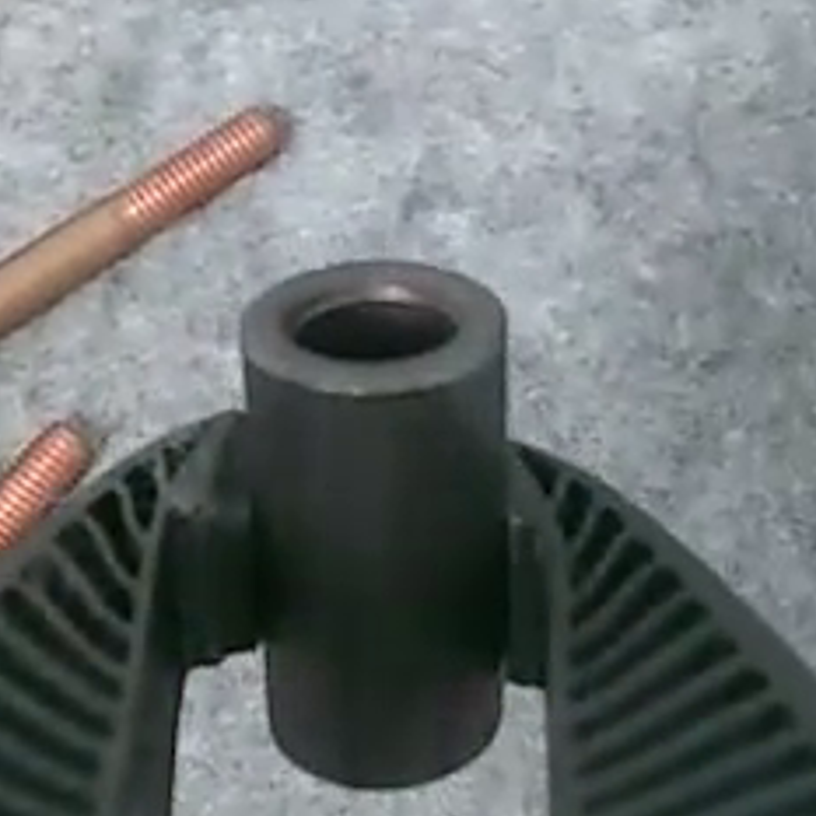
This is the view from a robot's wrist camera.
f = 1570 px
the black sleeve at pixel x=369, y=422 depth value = 11.2 centimetres
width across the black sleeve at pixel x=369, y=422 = 1.9 centimetres
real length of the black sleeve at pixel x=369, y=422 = 4.2 centimetres
